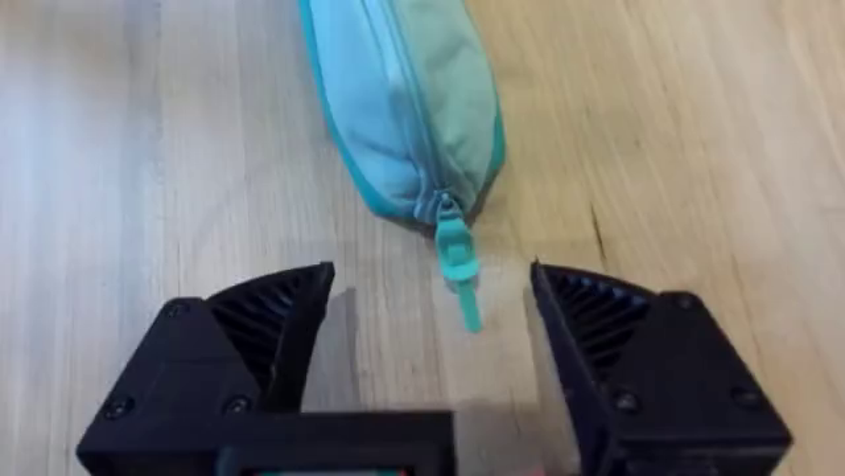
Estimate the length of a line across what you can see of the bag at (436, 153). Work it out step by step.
True span ≈ 8.1 cm
Edge pixels: (349, 174), (505, 137)
Span in pixels = √((505 − 349)² + (174 − 137)²) = 160 px
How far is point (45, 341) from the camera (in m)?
0.243
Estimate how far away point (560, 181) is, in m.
0.261
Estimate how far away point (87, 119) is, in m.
0.275
